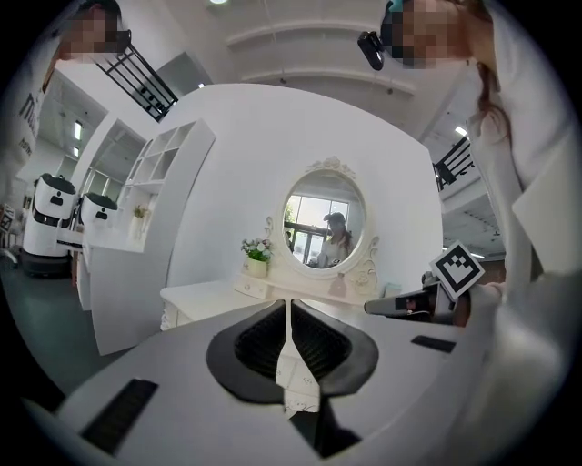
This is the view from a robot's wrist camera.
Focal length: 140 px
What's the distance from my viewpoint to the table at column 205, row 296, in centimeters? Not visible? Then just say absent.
45.2 cm.
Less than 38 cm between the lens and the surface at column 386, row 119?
No.
